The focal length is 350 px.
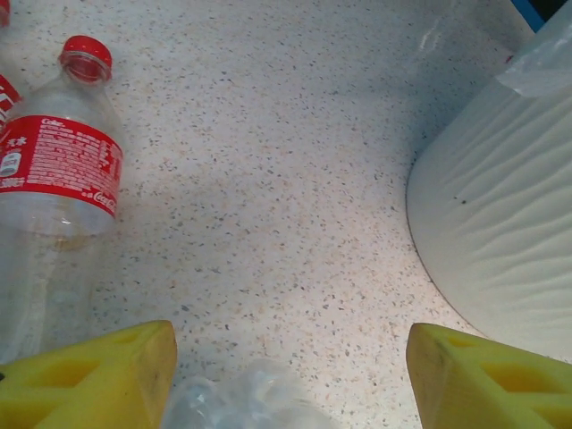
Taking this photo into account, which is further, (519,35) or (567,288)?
(519,35)

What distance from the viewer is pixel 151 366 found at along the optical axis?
0.08m

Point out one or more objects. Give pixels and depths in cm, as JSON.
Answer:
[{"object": "red-capped bottles", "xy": [58, 179], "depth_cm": 17.2}]

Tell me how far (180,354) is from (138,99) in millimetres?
194

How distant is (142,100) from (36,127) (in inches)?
4.23

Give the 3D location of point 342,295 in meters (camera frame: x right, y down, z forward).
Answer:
(0.042, 0.060, 0.256)

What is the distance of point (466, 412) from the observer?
6.5 centimetres

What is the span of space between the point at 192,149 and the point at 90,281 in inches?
4.65

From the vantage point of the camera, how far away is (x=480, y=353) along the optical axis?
0.07 m

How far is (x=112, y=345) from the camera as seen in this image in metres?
0.07

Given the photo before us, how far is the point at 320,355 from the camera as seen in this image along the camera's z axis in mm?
234

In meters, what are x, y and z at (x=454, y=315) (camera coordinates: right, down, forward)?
(0.135, 0.081, 0.277)

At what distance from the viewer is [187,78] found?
29.6 cm

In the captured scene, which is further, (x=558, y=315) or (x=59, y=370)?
(x=558, y=315)

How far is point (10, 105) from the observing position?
205 millimetres

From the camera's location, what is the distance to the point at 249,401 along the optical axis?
21.0 cm

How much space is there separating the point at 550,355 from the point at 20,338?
0.34 meters

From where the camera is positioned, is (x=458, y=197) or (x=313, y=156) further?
(x=313, y=156)
